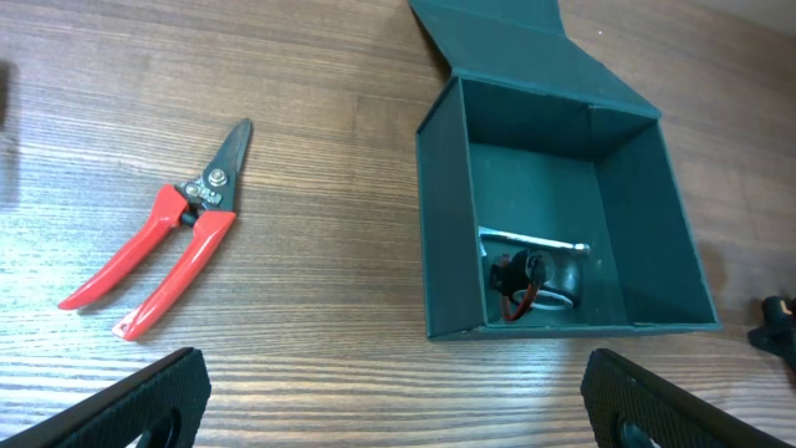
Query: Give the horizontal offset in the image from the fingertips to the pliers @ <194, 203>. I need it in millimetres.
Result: left by 137 millimetres
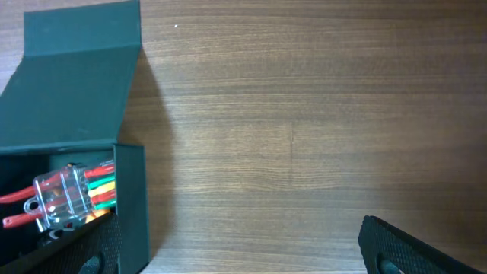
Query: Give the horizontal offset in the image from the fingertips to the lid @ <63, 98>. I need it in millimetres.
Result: left by 257 millimetres
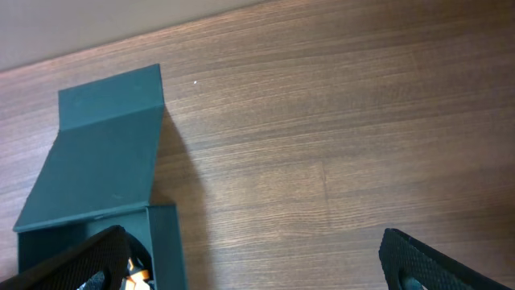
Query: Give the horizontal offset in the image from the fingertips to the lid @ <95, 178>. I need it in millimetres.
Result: left by 233 millimetres
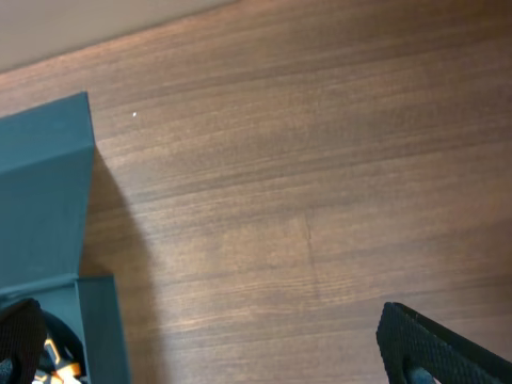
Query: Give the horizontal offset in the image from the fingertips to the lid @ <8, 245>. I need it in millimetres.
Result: left by 226 millimetres
